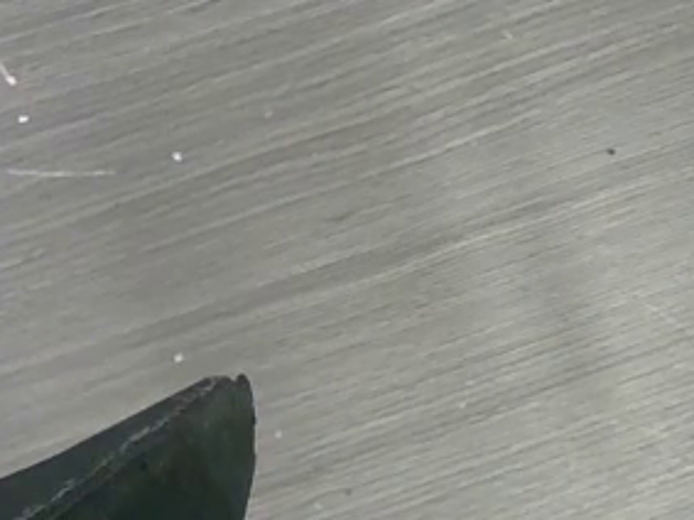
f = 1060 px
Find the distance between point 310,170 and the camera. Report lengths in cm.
40.2 centimetres.
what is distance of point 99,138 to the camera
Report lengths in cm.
41.1 centimetres.
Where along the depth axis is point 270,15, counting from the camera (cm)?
40.4 centimetres.
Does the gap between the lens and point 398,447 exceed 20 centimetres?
Yes.
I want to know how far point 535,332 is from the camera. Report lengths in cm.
39.1 centimetres.
